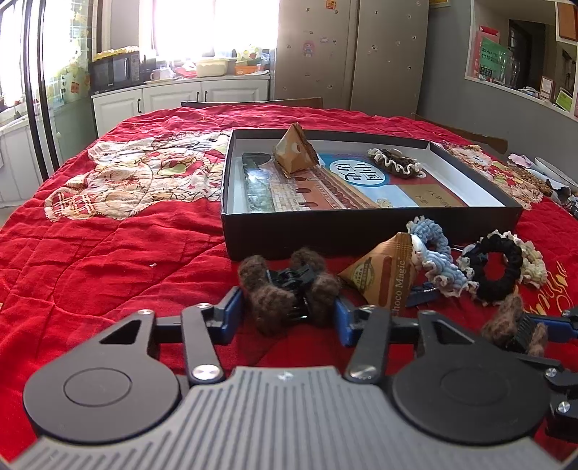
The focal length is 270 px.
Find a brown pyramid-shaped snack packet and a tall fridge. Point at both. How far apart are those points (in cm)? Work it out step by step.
Brown pyramid-shaped snack packet: at (294, 152), depth ≈ 29.0 cm
Tall fridge: at (350, 51), depth ≈ 123.8 cm
Gap across the image ≈ 97.9 cm
Depth gap = 123.8 − 29.0 = 94.8 cm
Total distance = √(gap across the image² + depth gap²) = √(97.9² + 94.8²) = 136.3 cm
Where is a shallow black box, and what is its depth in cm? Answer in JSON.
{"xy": [361, 231], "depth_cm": 19.4}
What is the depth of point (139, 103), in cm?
156.5
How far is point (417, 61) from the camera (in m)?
1.274
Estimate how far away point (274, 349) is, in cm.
13.8
